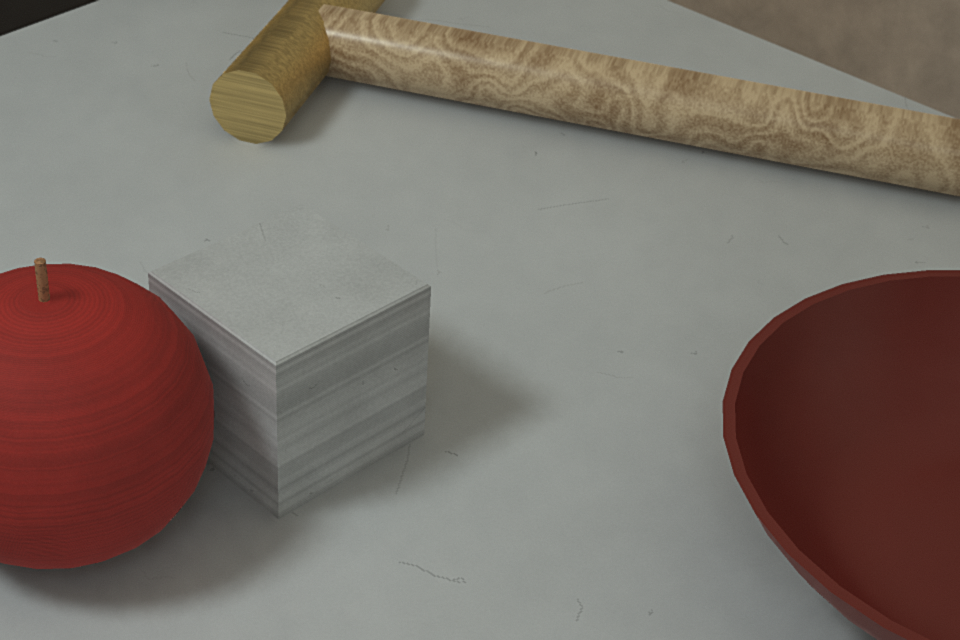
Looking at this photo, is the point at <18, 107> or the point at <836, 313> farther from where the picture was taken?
the point at <18, 107>
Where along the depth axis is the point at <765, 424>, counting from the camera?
42.1 cm
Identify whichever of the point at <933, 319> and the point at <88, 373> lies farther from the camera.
the point at <933, 319>
